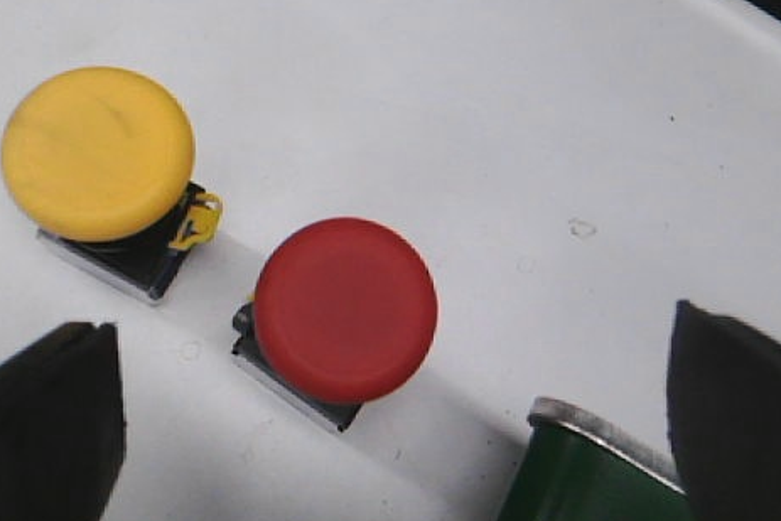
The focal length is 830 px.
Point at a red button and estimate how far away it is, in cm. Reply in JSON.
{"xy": [346, 302], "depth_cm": 17.1}
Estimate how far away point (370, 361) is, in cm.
16.7
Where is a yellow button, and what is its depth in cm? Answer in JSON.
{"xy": [98, 144], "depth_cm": 17.2}
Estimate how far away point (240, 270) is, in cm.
24.4
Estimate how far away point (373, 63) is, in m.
0.28
